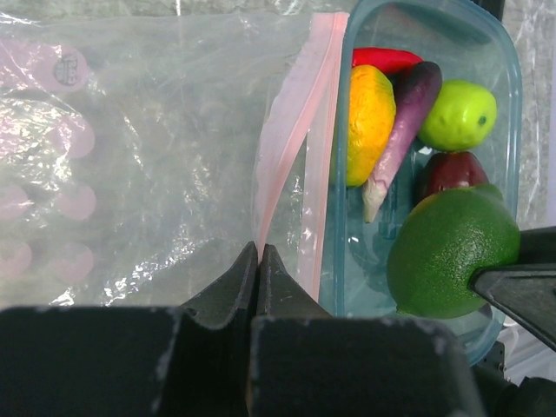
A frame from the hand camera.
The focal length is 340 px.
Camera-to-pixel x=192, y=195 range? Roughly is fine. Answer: approximately 11 in
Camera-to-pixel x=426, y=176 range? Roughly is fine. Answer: approximately 15 in
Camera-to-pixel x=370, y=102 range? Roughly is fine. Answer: approximately 11 in
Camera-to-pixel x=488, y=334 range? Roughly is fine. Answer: approximately 15 in
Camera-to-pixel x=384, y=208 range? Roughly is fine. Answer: approximately 15 in
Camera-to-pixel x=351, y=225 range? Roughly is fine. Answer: approximately 15 in
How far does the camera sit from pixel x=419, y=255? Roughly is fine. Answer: approximately 8 in
